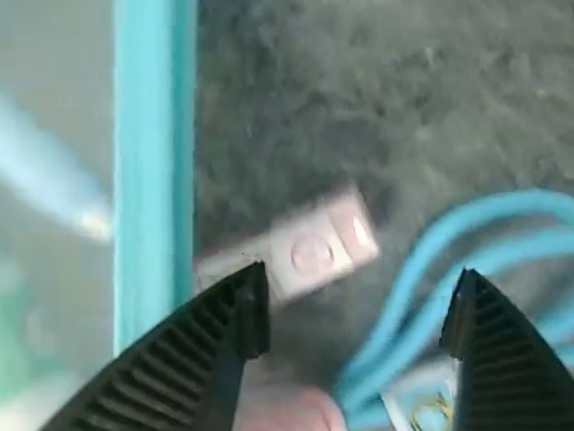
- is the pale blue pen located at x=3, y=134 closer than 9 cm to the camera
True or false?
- False.
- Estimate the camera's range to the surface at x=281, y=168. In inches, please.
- 6 in.
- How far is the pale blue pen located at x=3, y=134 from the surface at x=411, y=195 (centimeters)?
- 11 cm.
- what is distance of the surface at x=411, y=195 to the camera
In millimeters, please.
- 149 mm.
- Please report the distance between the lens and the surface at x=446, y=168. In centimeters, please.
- 15 cm.
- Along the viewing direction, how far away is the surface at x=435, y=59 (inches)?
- 5 in.
